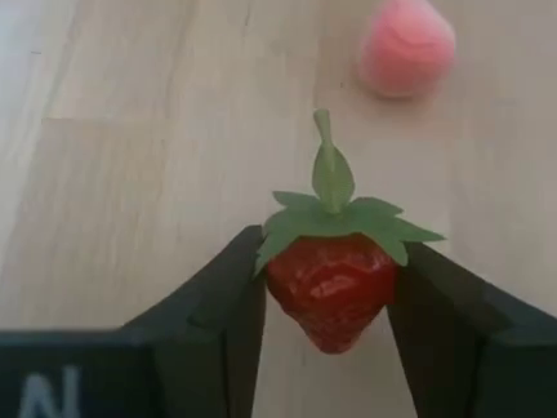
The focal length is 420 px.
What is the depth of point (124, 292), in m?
0.133
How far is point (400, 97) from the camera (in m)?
0.150
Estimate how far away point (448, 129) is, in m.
0.146
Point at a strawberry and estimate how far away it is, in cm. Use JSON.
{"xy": [333, 250], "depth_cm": 8.4}
